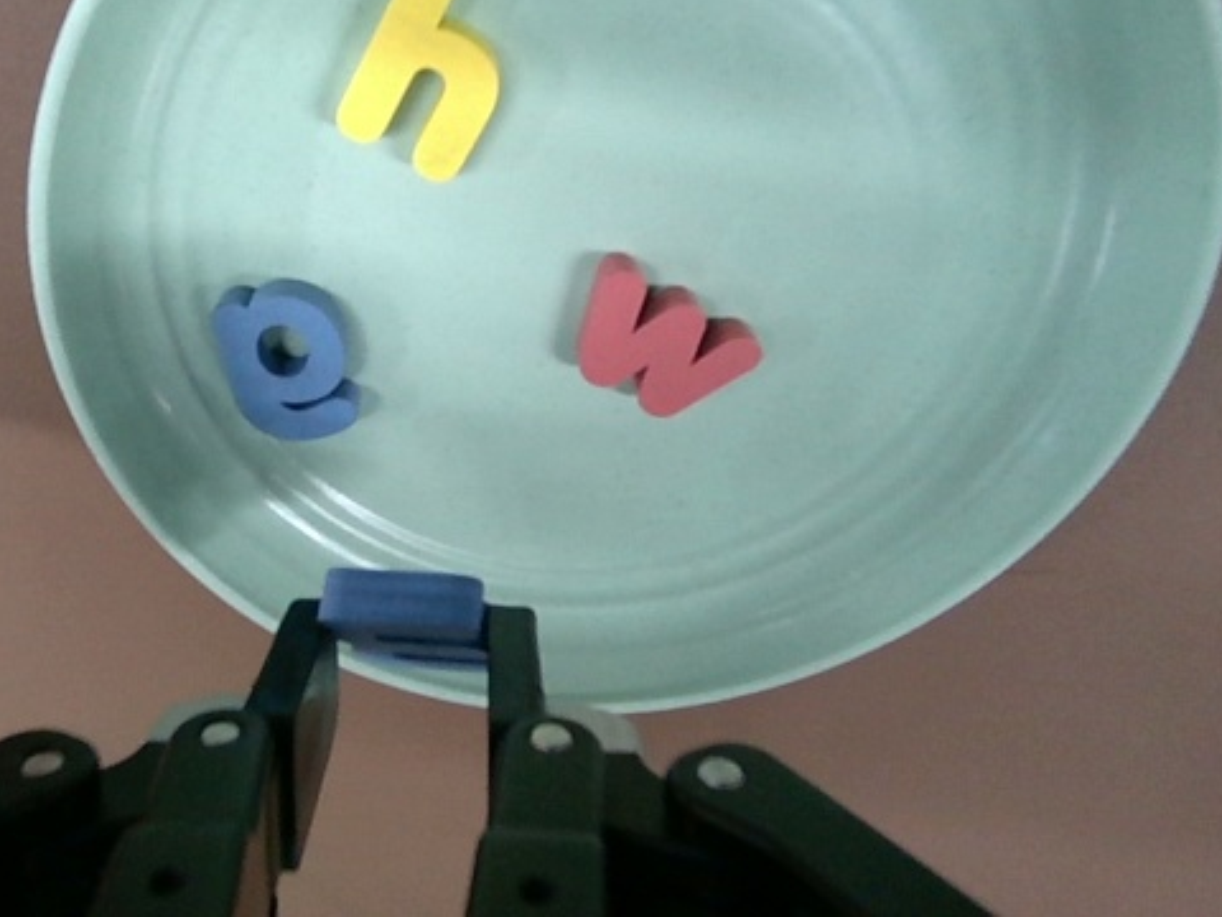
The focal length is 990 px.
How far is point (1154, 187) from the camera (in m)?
0.16
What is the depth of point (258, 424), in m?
0.20
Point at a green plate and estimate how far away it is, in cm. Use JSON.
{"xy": [871, 77], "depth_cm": 17.0}
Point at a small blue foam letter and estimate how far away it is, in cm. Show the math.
Pixel: (403, 610)
Edge pixels: (318, 612), (481, 620)
Apparent size = sqrt((481 - 318)^2 + (620 - 612)^2) = 163 px
Physical size ≈ 2.4 cm
Distance from the camera = focal length * physical size / apparent size = 990 * 2.4 / 163 = 14.6 cm
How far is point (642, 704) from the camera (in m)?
0.21
